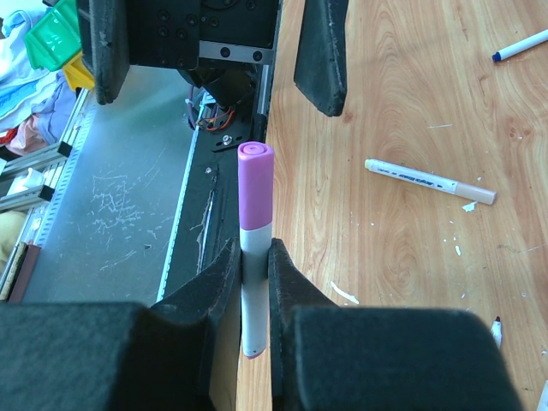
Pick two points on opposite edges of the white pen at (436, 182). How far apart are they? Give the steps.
Actual size ≈ 12.2 cm
Opposite edges: (365, 161), (494, 199)
Size in the image = √((494 − 365)² + (199 − 161)²) = 134 px
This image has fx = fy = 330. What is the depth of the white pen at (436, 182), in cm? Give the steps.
Distance = focal length × actual size / size in the image = 330 × 12.2 / 134 = 30.0 cm
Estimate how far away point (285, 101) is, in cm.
46.9
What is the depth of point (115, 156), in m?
0.637
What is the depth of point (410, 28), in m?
0.414
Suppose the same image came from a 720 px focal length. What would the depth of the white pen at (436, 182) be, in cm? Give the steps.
Distance = focal length × actual size / size in the image = 720 × 12.2 / 134 = 65.6 cm
